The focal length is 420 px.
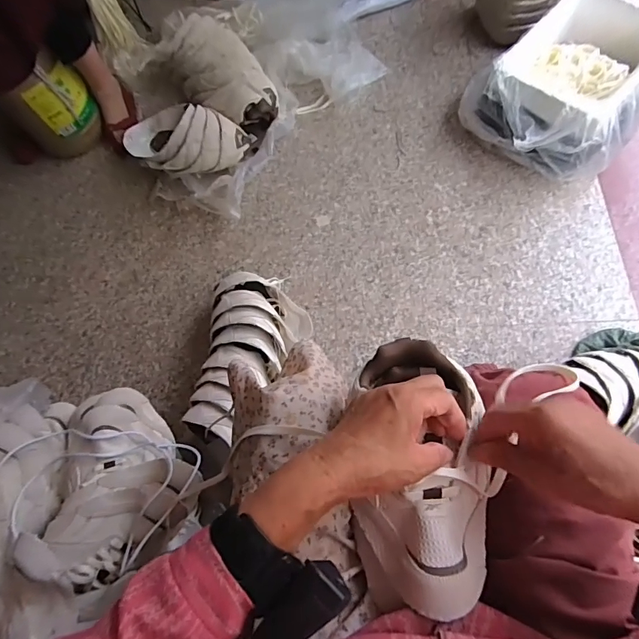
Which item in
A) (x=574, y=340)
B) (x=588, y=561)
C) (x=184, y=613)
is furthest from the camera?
(x=574, y=340)

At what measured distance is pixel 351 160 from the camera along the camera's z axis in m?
1.044

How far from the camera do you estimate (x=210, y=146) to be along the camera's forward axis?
972 mm

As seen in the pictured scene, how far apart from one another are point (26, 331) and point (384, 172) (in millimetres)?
898

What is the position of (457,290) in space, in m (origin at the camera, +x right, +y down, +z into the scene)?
(0.292, -0.062, 0.881)

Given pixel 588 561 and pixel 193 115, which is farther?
pixel 193 115

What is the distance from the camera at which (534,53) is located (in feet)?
3.332

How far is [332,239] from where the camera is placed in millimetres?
963

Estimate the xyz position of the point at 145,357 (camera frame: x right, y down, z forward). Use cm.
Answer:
(-37.2, 8.2, 89.4)

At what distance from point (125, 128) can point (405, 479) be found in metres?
1.142

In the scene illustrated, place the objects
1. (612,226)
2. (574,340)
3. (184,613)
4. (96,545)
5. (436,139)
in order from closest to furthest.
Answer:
(184,613), (96,545), (574,340), (612,226), (436,139)

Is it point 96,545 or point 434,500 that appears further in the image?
point 96,545

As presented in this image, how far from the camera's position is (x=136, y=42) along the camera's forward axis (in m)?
1.191

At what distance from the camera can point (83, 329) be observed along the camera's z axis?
924mm

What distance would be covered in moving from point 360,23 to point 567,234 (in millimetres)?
835

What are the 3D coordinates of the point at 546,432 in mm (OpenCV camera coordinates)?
(160, 79, 292)

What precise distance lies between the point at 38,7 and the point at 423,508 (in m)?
1.080

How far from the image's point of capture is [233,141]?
996 millimetres

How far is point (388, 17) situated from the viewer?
121.9 cm

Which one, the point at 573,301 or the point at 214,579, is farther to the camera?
the point at 573,301

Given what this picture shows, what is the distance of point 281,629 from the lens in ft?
0.864

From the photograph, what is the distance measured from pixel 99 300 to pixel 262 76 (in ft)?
2.162

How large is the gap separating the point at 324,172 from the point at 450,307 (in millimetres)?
458
